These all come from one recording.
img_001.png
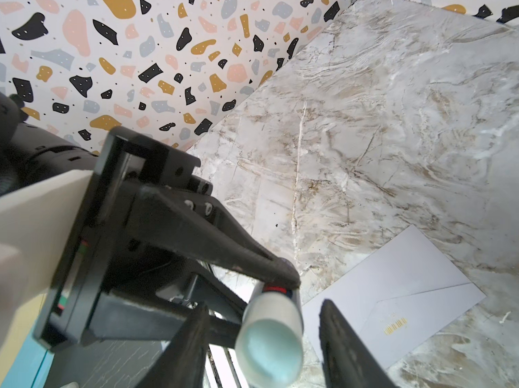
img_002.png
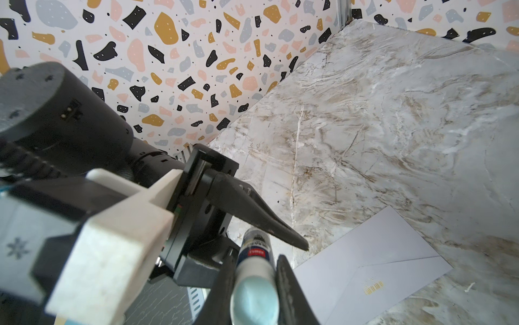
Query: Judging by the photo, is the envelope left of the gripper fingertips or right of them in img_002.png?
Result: right
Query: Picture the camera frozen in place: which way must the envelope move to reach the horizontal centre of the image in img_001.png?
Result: left
